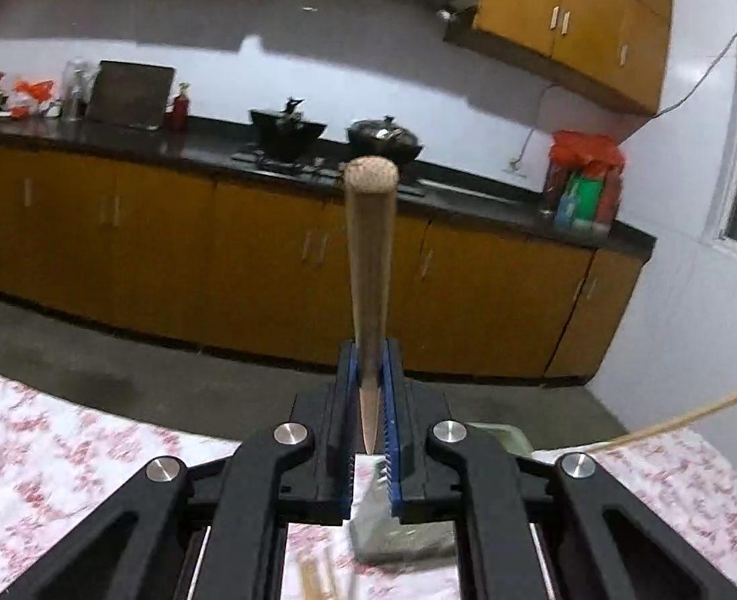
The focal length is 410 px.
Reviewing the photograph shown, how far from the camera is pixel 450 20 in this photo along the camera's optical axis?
1590 millimetres

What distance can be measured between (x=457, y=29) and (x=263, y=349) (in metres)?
1.600

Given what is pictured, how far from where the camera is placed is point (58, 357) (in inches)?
48.83

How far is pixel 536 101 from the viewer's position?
6.088ft

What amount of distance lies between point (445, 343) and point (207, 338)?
951mm

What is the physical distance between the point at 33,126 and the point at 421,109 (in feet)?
5.863

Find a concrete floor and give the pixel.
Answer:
[136,349]

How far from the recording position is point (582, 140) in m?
1.856

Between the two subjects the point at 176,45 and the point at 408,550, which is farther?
the point at 176,45

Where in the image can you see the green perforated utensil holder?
[405, 534]

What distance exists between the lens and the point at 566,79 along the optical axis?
65.69 inches

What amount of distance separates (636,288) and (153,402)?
215.9 cm

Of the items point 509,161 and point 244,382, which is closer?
point 244,382

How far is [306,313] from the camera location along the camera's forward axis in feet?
5.053

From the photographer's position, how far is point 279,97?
168.0cm

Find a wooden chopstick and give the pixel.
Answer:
(369, 268)

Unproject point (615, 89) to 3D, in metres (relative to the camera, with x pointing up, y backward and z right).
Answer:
(0.958, -1.522, 1.185)

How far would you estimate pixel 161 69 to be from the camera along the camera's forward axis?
1503 millimetres

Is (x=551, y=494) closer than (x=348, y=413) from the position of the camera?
Yes

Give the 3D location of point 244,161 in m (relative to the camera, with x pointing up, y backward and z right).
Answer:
(0.480, -1.365, -0.441)
